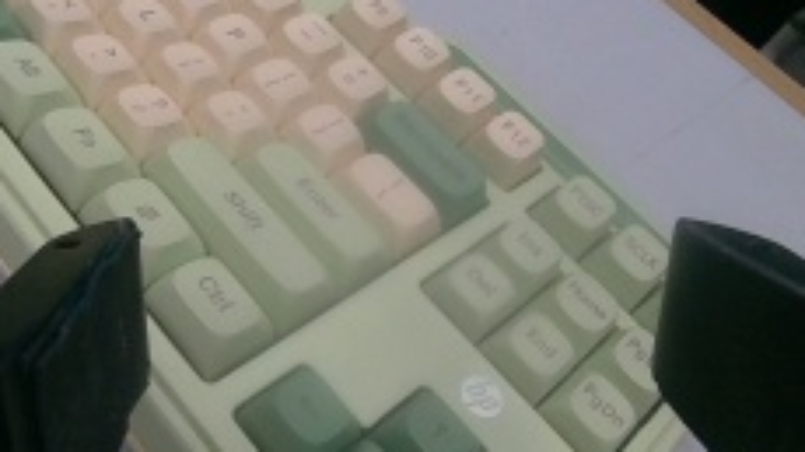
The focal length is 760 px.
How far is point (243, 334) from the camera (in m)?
0.150
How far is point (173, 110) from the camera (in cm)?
17.8
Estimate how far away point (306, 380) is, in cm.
14.9
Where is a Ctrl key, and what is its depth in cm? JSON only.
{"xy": [204, 310], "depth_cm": 14.9}
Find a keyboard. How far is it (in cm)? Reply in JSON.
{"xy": [134, 54], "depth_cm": 19.2}
